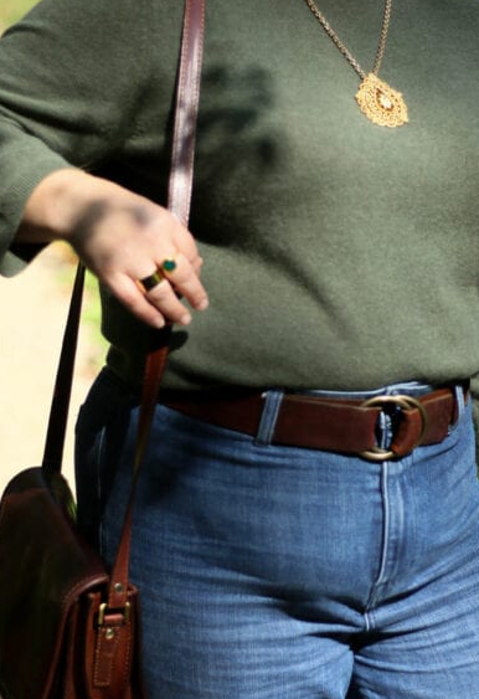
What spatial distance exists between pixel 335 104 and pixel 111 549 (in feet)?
1.94

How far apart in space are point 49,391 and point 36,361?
0.24 metres

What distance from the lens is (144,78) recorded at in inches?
66.9

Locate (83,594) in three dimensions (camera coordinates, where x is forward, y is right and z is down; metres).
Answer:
(1.71, -0.17, 0.27)

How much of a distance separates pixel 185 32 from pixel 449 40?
1.30 feet

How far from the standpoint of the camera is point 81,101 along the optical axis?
168 centimetres

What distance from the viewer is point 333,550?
1.73 metres

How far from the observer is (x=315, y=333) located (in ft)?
5.56

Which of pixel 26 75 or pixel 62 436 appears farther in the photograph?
pixel 62 436

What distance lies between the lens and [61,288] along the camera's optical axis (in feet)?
20.6

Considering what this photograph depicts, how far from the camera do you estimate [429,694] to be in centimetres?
180

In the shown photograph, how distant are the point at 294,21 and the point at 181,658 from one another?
0.75m

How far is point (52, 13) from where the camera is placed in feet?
5.48

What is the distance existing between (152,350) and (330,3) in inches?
19.7

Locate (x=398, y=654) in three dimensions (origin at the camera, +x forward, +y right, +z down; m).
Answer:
(1.81, 0.19, 0.36)

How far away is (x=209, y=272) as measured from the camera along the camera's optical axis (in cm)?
172

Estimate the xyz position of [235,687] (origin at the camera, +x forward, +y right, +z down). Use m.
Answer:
(1.73, 0.00, 0.38)

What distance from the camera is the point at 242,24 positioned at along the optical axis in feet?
5.71

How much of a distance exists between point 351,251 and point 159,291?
0.32m

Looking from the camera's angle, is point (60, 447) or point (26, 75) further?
point (60, 447)
